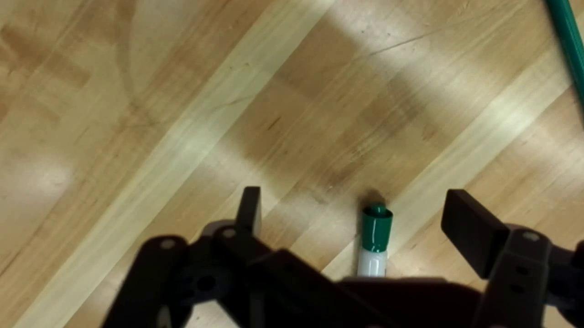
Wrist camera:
Would the table at 228,58 be more than 8 centimetres from the camera in this shot?
Yes.
Need depth of the spot at 432,145 from the camera. Measure in cm. Round it. Answer in a sentence.
The camera's distance to the spot at 432,145 comes out to 20 centimetres.
What distance separates the spot at 134,30 from the camera in cm? Round it. Answer in a sentence.
The depth of the spot at 134,30 is 19 centimetres.
The spot at 137,135 is it farther from camera than the spot at 232,234?
Yes.
i need the depth for the spot at 515,67
Measure in cm. Round it. Answer in a sentence.
From the viewpoint of this photo, the spot at 515,67 is 19 centimetres away.
Can you tell if the spot at 242,85 is more than 9 centimetres away from the camera?
Yes.
How distant is the spot at 442,203 from the table at 228,58 in cm? Round it. Answer in a sentence.
Between the table at 228,58 and the spot at 442,203, the distance is 16 centimetres.
How far does the camera sit from the spot at 442,203 in cm? Round it. Answer in a sentence.
The spot at 442,203 sits 21 centimetres from the camera.
